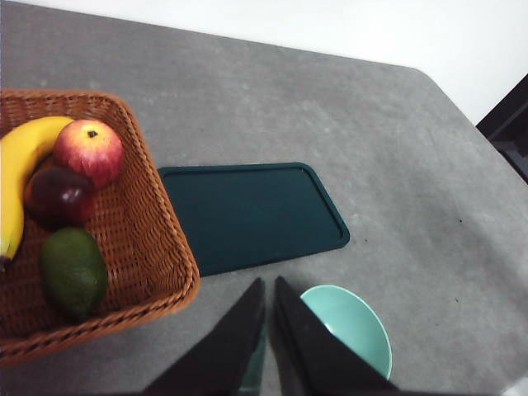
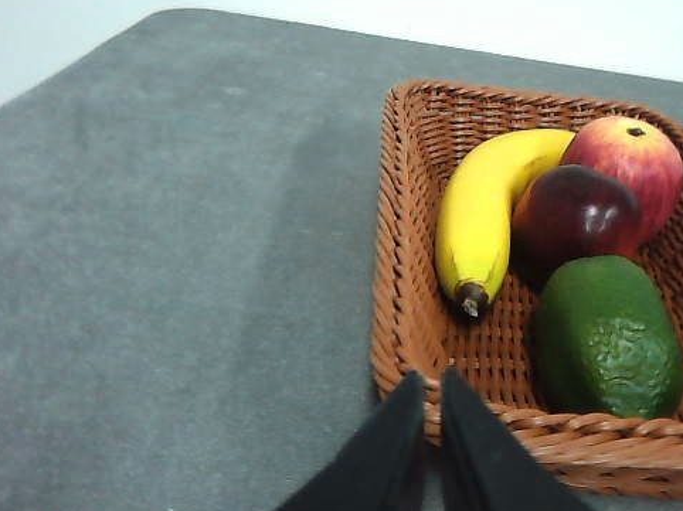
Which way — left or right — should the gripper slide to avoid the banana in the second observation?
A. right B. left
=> B.
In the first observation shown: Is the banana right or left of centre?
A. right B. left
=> B.
